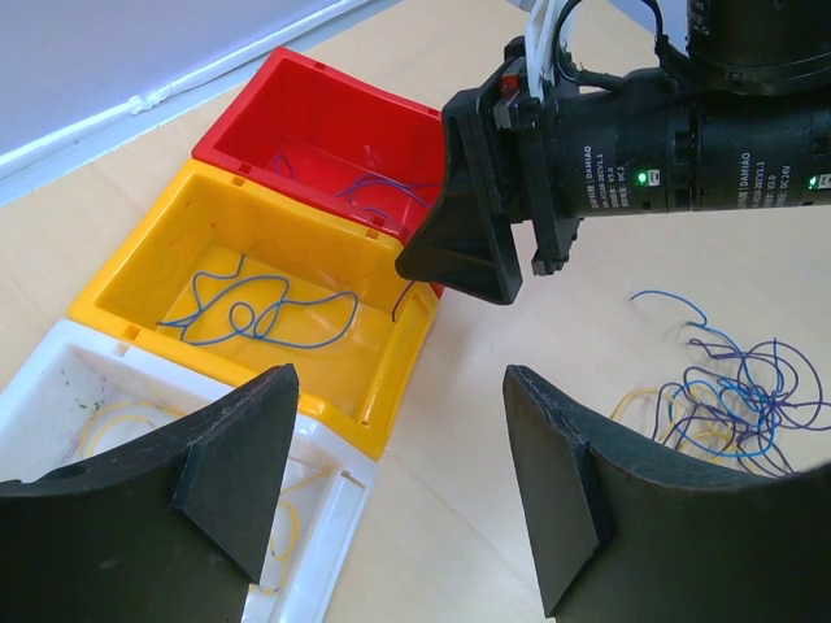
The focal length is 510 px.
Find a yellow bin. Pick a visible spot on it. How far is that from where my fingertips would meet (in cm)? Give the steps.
Where the fingertips would meet: at (399, 374), depth ~ 14.9 cm
Yellow bin: at (221, 227), depth ~ 35.1 cm
Forward = object depth - fingertip depth = 35.1 - 14.9 = 20.2 cm
Right of the fingertips ~ -13.1 cm
Down from the fingertips ~ -7.9 cm
Straight-line distance = sqrt(forward**2 + right**2 + down**2) = sqrt(20.2**2 + (-13.1)**2 + (-7.9)**2) = 25.3 cm
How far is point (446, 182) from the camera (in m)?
0.229
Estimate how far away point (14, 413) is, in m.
0.257
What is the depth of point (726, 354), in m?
0.429
